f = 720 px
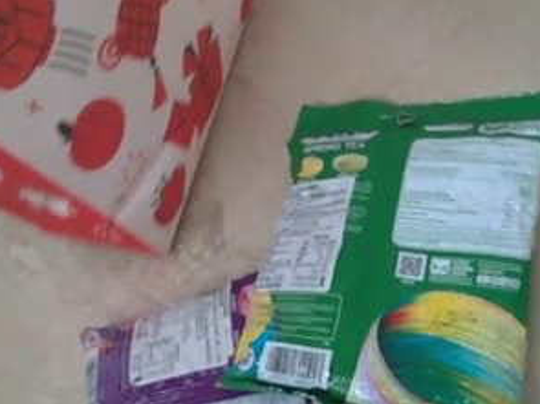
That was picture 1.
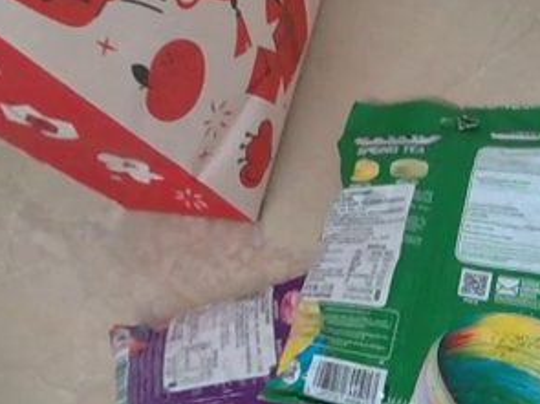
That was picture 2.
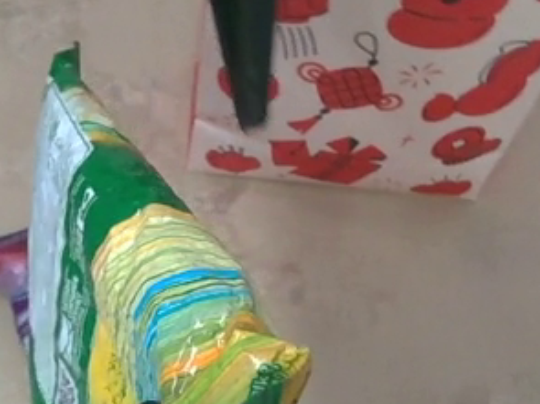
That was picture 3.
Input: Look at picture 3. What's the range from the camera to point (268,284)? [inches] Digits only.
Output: 18.4
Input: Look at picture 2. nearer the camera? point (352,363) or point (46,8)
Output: point (46,8)
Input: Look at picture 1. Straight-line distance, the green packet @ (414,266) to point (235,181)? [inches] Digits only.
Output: 5.7
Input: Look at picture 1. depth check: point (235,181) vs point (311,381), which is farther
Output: point (235,181)
